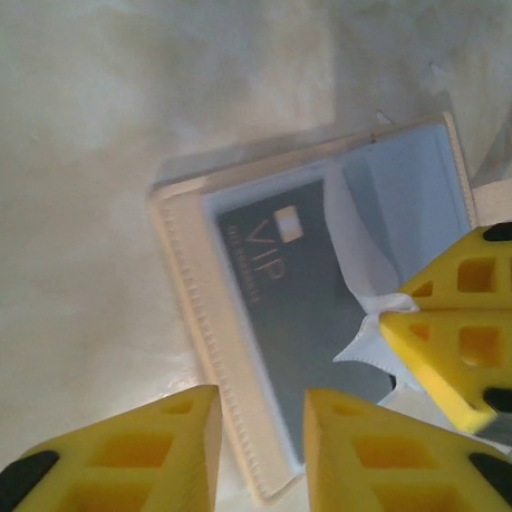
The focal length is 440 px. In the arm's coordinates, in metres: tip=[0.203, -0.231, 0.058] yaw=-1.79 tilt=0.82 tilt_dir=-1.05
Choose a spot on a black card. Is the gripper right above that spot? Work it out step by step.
Black card: pixel (305, 314)
Spot straight below the gripper: (169, 371)
Error right in the image ≈ 0.050 m
Error up in the image ≈ 0.014 m
Image right, in the arm's axes = (cos(yaw), sin(yaw)) = (cos(-1.79), sin(-1.79)) = (-0.217, -0.976)
Image up, in the arm's axes = (-sin(yaw), cos(yaw)) = (0.976, -0.217)
Move = error right × image right + error up × image up = 0.050 × (-0.217, -0.976) + 0.014 × (0.976, -0.217) = (0.003, -0.052) m
Goal = tip + move = (0.203, -0.231) + (0.003, -0.052) = (0.206, -0.283) m
Distance to move = √(0.003² + (-0.052)²) = 0.052 m
Lined up (within 0.02 m)? 0.052 ≥ 0.02, so no
